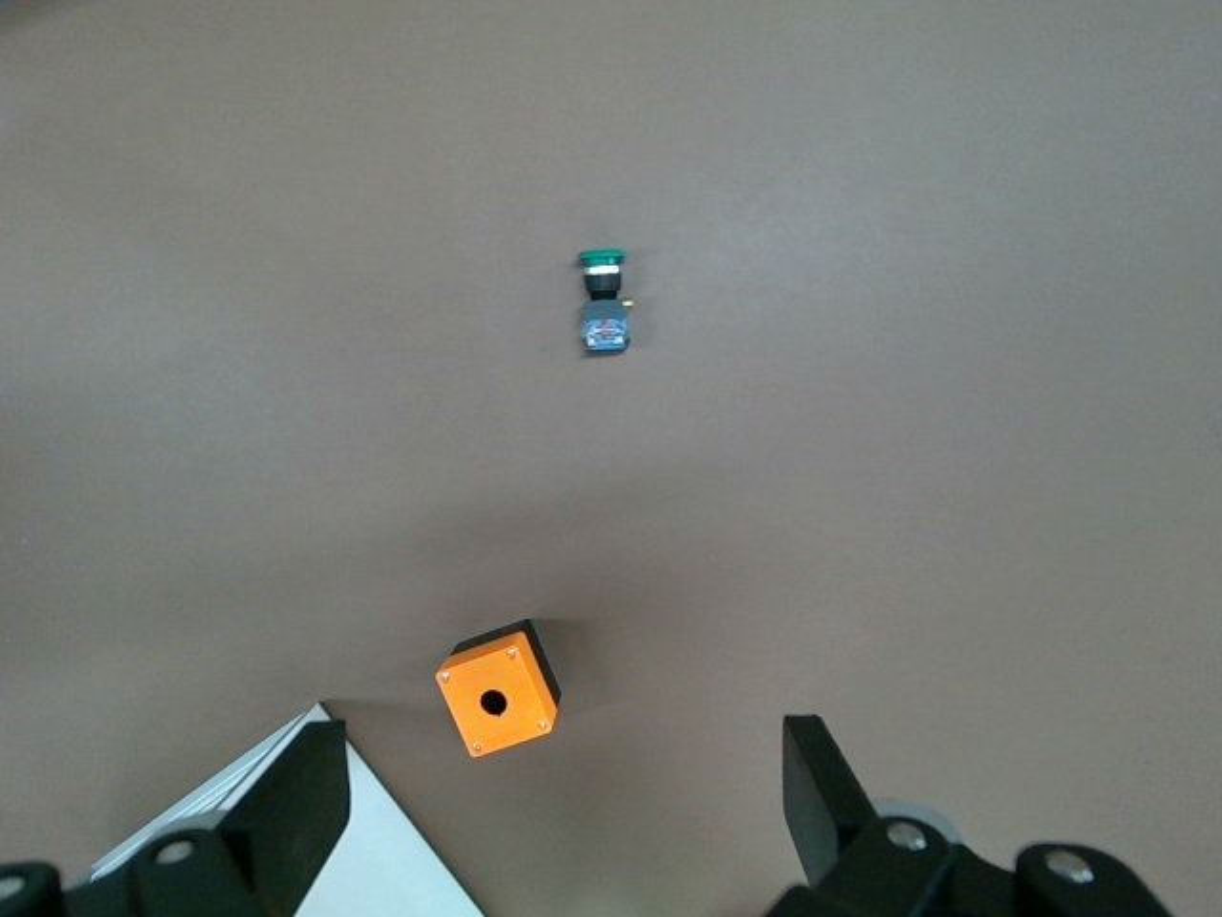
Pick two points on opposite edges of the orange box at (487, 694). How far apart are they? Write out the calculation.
True size ≈ 8.8 cm
Endpoints: (449, 710), (550, 670)
Apparent size = √((550 − 449)² + (710 − 670)²) = 109 px
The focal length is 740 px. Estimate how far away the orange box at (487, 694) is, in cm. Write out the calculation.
Distance = focal length × true size / apparent size = 740 × 8.8 / 109 = 59.7 cm
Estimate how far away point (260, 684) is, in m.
0.674
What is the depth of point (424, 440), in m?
0.630
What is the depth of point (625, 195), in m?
0.589
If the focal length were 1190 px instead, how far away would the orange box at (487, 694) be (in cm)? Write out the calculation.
Distance = focal length × true size / apparent size = 1190 × 8.8 / 109 = 96.1 cm
